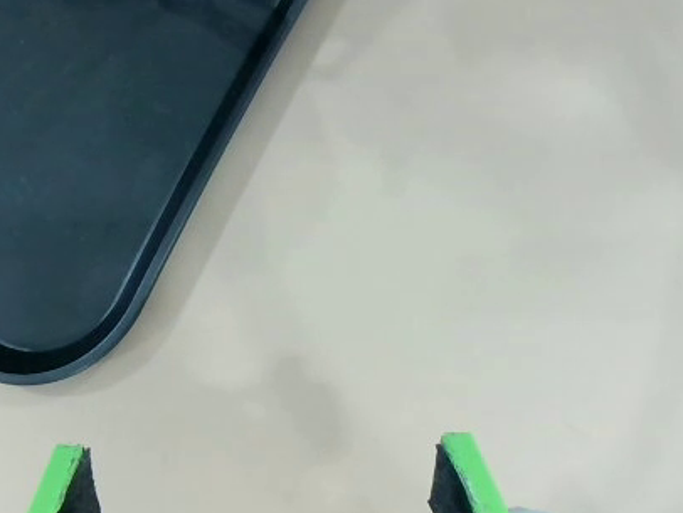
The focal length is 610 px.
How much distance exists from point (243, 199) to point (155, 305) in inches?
2.31

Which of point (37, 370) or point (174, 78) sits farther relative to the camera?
point (174, 78)

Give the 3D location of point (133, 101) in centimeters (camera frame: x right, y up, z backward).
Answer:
(-9.2, 7.1, -25.9)

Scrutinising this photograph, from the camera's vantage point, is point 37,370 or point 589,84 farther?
point 589,84

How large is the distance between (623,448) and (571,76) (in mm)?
175

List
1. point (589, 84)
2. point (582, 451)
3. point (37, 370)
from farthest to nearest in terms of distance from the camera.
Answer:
point (589, 84)
point (582, 451)
point (37, 370)

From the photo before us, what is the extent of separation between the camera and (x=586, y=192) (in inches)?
10.53

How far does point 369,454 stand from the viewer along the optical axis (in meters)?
0.243

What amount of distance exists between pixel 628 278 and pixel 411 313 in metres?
0.106

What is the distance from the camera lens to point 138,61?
26.2 cm

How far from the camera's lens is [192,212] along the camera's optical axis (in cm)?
25.5

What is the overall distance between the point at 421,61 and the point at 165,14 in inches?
4.82

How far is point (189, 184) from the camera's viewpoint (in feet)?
0.814

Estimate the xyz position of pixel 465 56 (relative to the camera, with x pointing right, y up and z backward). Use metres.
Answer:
(0.060, 0.094, -0.275)

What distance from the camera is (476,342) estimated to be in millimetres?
253

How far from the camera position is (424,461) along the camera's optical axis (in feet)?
0.801

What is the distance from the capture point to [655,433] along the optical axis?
0.251 metres

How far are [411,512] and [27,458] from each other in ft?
0.556

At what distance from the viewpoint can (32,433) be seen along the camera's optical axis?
23.6 cm

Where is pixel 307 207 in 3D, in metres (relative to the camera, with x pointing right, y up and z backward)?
(-0.014, 0.021, -0.259)

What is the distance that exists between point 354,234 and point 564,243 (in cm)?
9.5

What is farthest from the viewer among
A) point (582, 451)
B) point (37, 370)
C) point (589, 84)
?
point (589, 84)

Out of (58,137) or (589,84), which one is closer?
(58,137)
